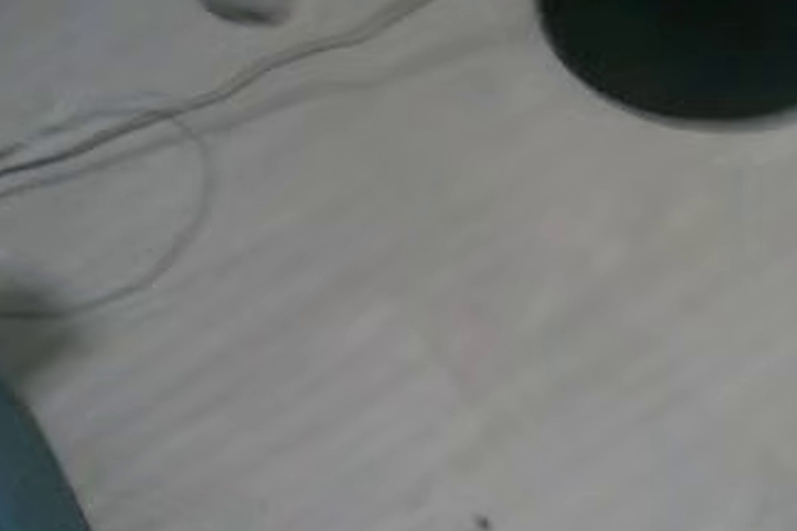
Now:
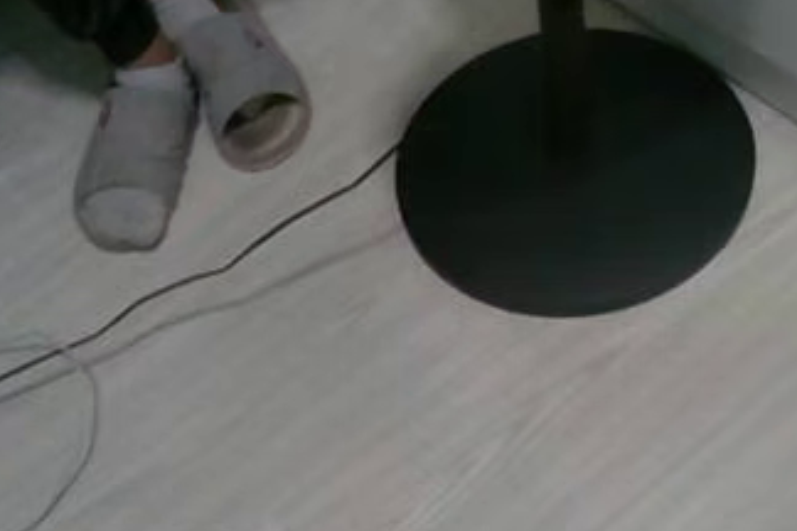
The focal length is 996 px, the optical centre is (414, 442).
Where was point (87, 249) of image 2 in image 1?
[205, 16]
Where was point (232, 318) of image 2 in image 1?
[354, 99]
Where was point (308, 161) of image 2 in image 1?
out of view
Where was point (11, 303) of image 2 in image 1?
[125, 64]
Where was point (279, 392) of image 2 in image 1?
[398, 176]
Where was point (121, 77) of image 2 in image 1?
out of view
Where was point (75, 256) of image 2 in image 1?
[193, 23]
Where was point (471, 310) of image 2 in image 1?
[602, 112]
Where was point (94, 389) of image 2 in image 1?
[207, 158]
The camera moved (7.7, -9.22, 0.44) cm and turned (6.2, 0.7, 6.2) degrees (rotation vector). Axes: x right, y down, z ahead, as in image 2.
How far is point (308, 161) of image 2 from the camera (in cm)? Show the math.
Match in image 1: out of view, so can't triangulate
Depth ~ 100.8 cm
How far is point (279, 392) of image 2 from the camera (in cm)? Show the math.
Match in image 1: (398, 176)
Lens distortion: small
With the camera's turn undone = (398, 176) rotated by (-6.2, -0.7, -6.2) degrees = (364, 292)
Parallax in y = 292 - 392 = -100 px
Pixels from centre = 292 - 442 = -150 px
Depth = (focal length * move down - pixels from centre * move ahead) / parallax = (996 * (-9.22) - (-150) * 0.44) / (-100) = (-9183.12 - (-66)) / (-100) = -9117.12 / (-100) = 91.2 cm
